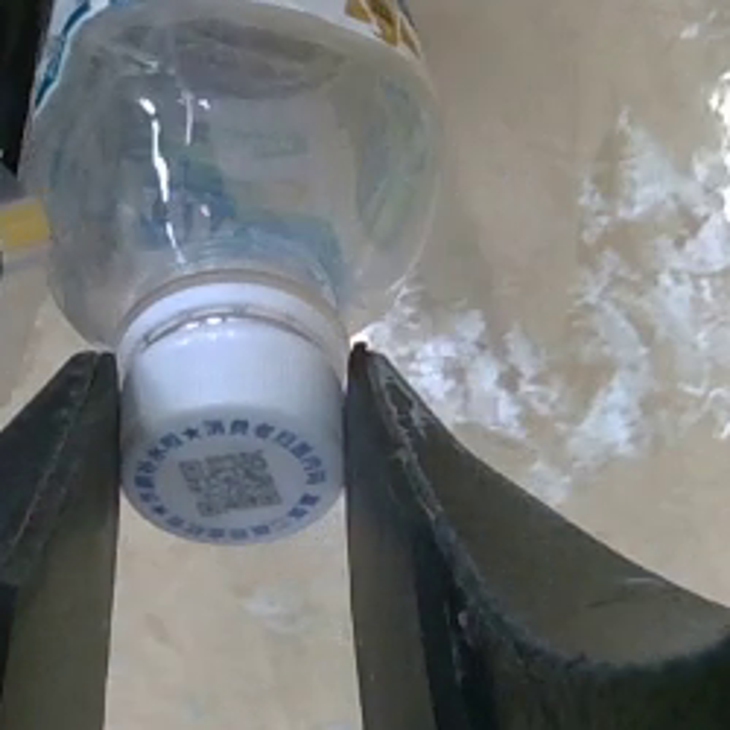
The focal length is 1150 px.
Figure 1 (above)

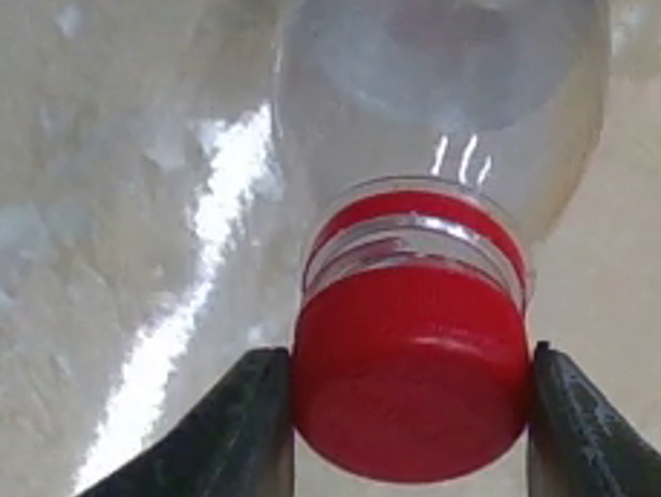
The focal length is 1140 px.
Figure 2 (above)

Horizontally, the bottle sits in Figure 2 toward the right.
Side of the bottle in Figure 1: left.
